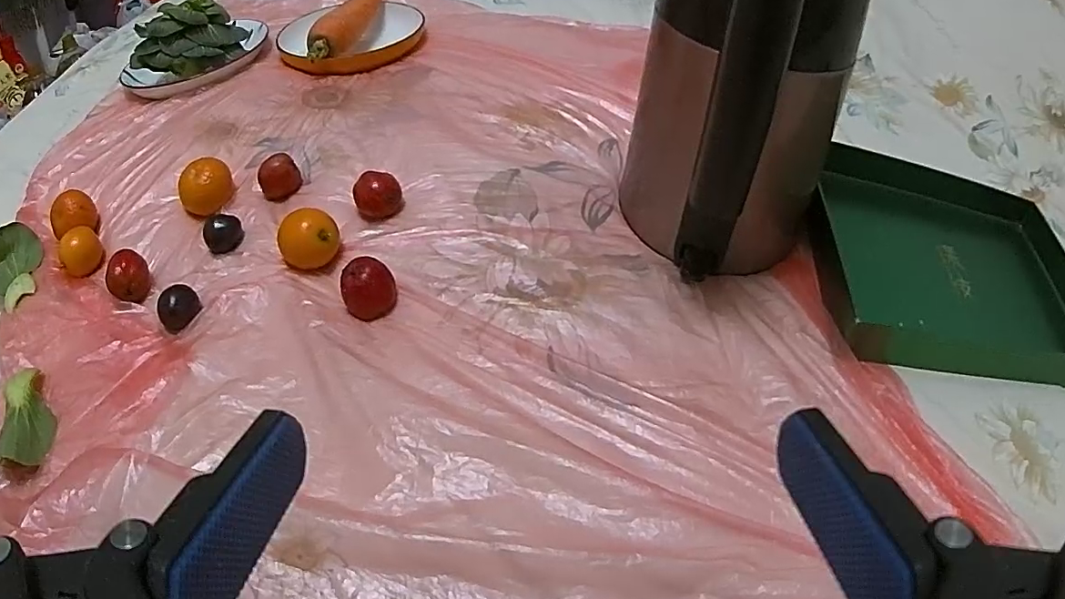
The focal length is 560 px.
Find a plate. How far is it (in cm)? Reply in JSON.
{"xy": [399, 31], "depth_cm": 58.5}
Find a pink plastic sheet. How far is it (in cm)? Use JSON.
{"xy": [545, 544], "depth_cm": 20.7}
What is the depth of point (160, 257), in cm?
32.9
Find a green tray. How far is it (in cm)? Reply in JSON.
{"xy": [949, 273], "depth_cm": 37.5}
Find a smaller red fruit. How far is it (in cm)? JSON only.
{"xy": [368, 285], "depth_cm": 30.0}
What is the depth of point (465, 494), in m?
0.223
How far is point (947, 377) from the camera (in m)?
0.295
